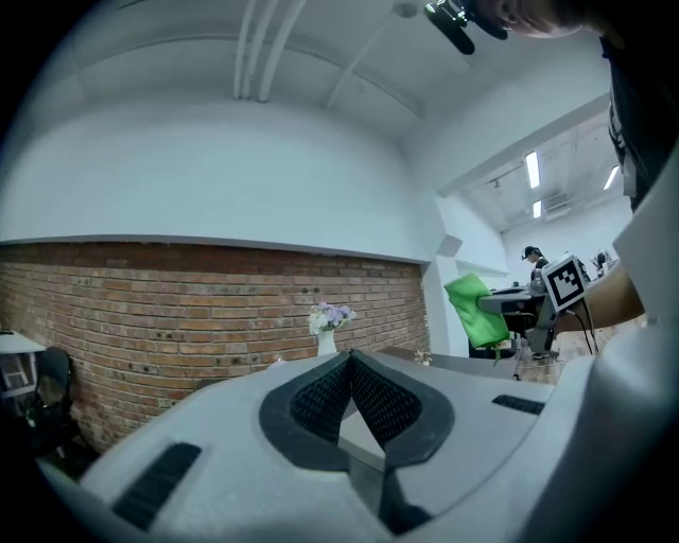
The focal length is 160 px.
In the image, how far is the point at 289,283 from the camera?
87.8cm

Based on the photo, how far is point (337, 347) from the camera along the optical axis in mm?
921

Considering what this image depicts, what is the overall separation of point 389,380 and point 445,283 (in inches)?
60.42

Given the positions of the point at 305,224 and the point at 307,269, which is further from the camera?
the point at 307,269

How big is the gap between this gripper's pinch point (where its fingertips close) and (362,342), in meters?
0.994

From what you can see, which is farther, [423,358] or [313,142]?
[313,142]

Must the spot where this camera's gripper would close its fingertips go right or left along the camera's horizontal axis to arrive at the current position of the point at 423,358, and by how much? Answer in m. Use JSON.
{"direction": "right", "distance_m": 0.355}

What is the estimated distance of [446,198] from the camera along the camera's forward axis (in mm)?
1486

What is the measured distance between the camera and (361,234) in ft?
3.404

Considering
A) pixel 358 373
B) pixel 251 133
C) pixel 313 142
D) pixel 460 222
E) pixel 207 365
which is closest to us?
pixel 358 373

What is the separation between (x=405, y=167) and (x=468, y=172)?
756 millimetres

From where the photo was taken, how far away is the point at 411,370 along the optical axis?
77 millimetres

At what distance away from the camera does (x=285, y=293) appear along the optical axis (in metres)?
0.857

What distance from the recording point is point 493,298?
8.90 inches

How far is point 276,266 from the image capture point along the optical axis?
0.863 metres

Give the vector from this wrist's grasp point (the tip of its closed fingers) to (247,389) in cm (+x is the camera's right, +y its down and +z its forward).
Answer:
(-5.5, 0.3, -5.0)

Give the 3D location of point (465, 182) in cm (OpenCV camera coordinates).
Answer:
(119.3, -88.5, 125.2)

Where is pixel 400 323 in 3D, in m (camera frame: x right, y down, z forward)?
(0.443, 0.413, 1.206)

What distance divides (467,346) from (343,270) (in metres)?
1.470

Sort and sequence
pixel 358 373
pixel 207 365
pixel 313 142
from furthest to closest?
pixel 313 142
pixel 207 365
pixel 358 373

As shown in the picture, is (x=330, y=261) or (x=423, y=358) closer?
(x=423, y=358)

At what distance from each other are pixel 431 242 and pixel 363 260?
71.9cm

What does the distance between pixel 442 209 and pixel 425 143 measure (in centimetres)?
87.4

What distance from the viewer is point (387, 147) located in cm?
159.7

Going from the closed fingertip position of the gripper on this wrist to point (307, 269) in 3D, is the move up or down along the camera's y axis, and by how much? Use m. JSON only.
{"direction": "up", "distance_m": 0.067}

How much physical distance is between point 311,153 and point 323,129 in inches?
16.24

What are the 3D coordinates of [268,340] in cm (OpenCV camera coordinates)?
(-39.1, 35.7, 75.1)
